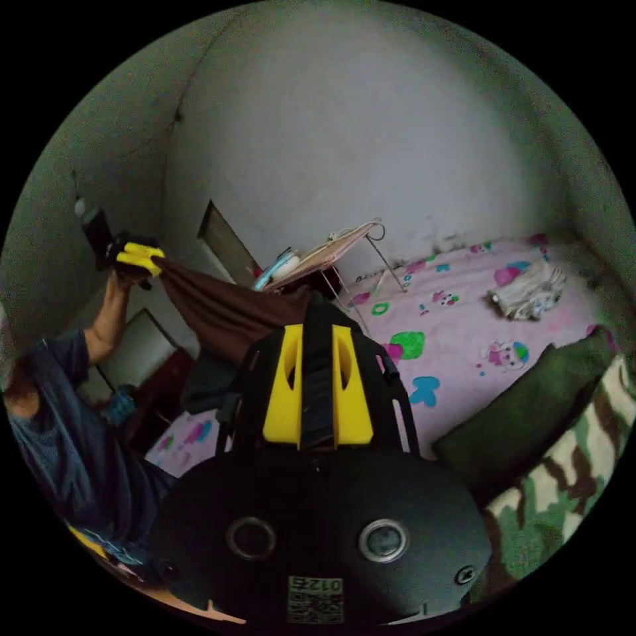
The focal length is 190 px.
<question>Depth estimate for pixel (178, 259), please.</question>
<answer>2.936 metres</answer>
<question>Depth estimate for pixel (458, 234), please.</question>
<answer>0.688 metres</answer>
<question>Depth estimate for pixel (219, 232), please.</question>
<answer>1.732 metres</answer>
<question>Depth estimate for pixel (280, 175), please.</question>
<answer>0.939 metres</answer>
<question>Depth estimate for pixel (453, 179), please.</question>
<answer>0.532 metres</answer>
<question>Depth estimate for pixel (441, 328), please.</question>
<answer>0.490 metres</answer>
